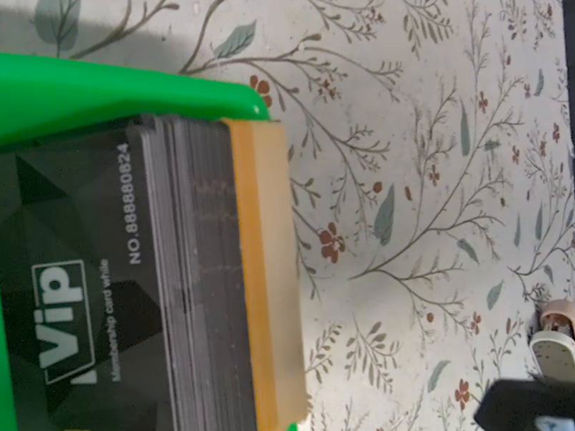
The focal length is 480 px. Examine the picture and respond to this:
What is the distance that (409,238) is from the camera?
0.305m

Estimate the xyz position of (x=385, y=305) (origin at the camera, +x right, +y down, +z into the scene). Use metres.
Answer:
(0.049, 0.047, 0.283)

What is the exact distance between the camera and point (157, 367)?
0.367 ft

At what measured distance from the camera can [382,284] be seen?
0.282 meters

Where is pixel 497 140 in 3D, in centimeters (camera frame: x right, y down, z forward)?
(13.8, -4.5, 40.6)

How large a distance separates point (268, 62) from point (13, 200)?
5.35 inches

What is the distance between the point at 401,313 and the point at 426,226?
5.5 centimetres

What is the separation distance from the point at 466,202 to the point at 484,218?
0.088 feet

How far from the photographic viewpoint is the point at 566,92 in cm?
52.8

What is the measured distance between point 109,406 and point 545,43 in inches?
18.97

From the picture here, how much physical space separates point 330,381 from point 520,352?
238mm

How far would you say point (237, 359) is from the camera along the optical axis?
131 millimetres

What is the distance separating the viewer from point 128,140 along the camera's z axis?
114 millimetres

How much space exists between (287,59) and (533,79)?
11.79 inches

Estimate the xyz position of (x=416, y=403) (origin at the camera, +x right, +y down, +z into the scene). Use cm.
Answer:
(7.1, 10.3, 30.1)

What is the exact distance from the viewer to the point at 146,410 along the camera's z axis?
0.366 ft

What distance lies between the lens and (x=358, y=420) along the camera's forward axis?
0.257m

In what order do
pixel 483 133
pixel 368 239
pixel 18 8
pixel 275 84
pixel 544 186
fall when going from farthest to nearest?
pixel 544 186 > pixel 483 133 > pixel 368 239 > pixel 275 84 > pixel 18 8

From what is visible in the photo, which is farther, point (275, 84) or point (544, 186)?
point (544, 186)

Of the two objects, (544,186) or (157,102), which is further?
(544,186)

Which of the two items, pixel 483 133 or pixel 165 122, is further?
pixel 483 133

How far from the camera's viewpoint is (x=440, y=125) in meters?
0.343

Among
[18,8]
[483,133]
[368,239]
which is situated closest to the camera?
[18,8]
